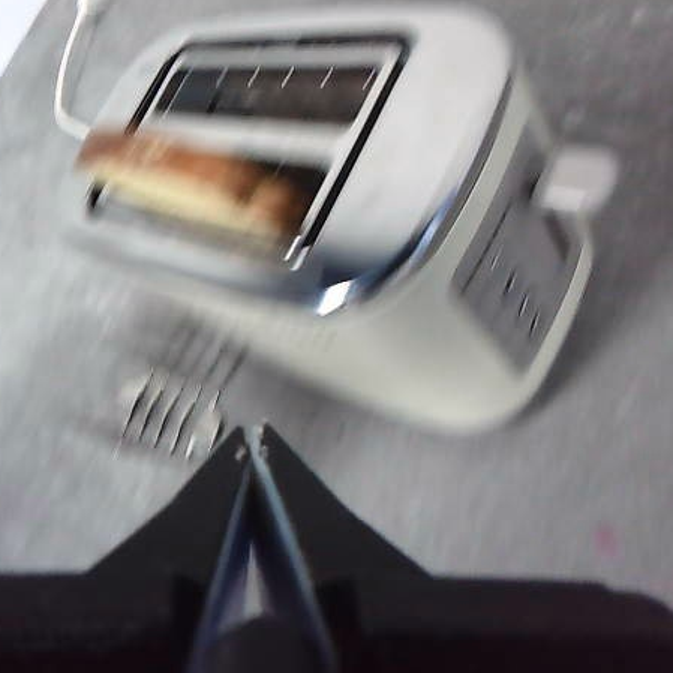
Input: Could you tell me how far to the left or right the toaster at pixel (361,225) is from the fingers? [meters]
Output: 0.041 m right to line up with the toaster at pixel (361,225).
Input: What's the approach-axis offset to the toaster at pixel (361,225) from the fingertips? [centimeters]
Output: Roughly 14.8 cm.
